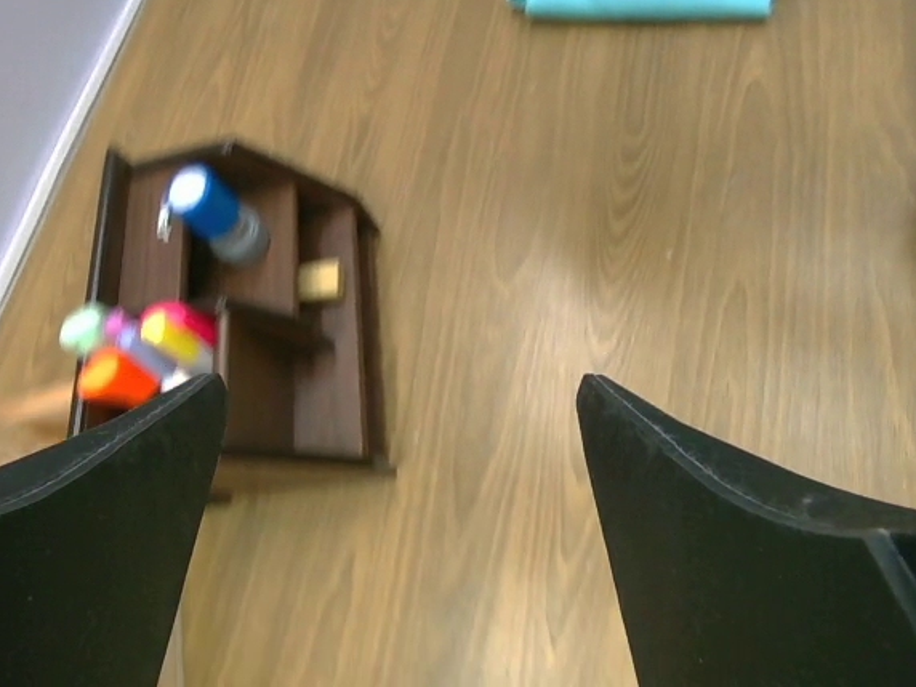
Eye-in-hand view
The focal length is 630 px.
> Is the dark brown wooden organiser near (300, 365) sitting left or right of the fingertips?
For the dark brown wooden organiser near (300, 365), it's left.
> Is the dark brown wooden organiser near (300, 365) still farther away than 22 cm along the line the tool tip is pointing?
No.
